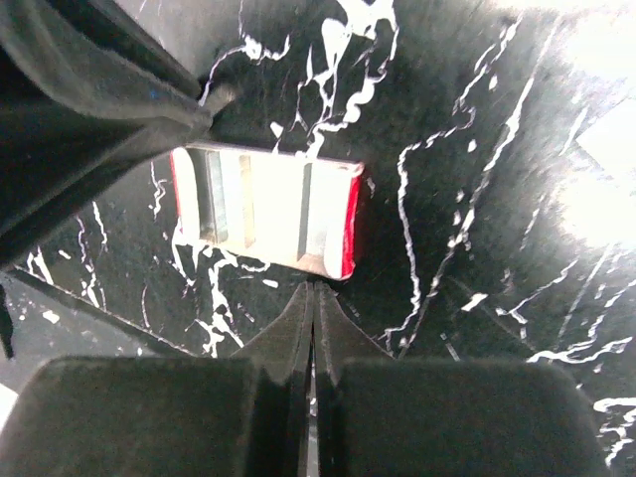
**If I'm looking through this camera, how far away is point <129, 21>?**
96 mm

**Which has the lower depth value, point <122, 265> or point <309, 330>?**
point <309, 330>

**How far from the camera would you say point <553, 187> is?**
107 mm

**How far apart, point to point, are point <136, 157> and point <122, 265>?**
95 mm

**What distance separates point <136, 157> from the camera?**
115 mm

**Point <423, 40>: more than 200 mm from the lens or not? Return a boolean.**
false

